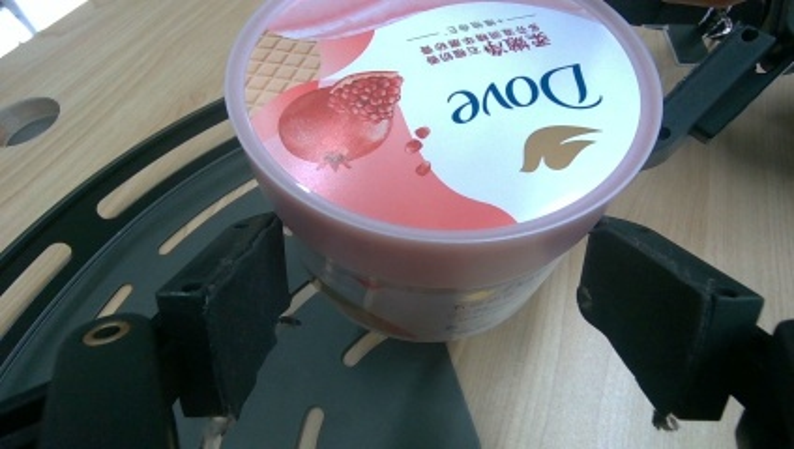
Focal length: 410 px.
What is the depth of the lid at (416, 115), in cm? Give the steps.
Physical size ~ 7.9 cm
Endpoints: (231, 115), (660, 115)
Size in the image = 660 - 231 = 429 px
Distance from the camera = focal length * physical size / size in the image = 410 * 7.9 / 429 = 7.6 cm
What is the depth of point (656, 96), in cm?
7.7
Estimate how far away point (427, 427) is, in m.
0.167
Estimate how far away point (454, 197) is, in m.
0.065
